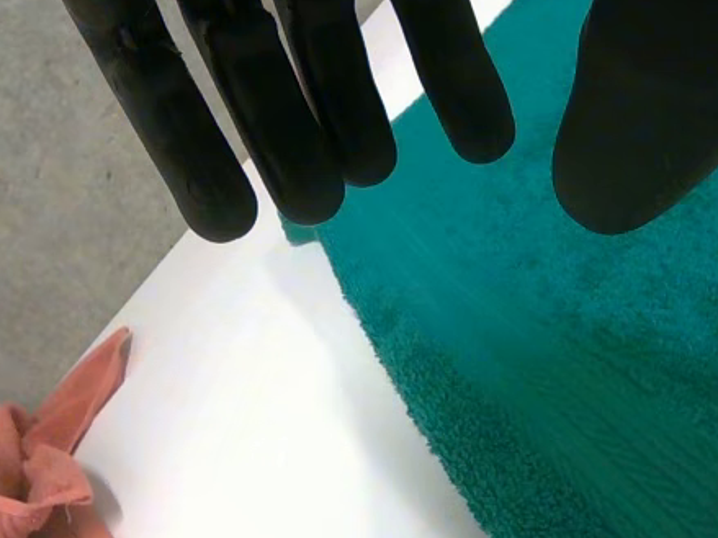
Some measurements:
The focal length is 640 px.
Based on this photo, what's the distance between the point at (504, 185) and the point at (378, 514)? I need it in cm. No need to be exact.
Answer:
18 cm
Please tell me the depth of the point at (520, 255) as seen from the camera. I need it in cm. No need to be exact.
Answer:
30 cm
In terms of distance from the camera, by what margin does the point at (277, 223) exceed the point at (493, 201)? I need it in cm. No need to be exact.
Answer:
20 cm
Which one is less deep in the scene, the point at (401, 41) or the point at (200, 497)?
Answer:
the point at (200, 497)
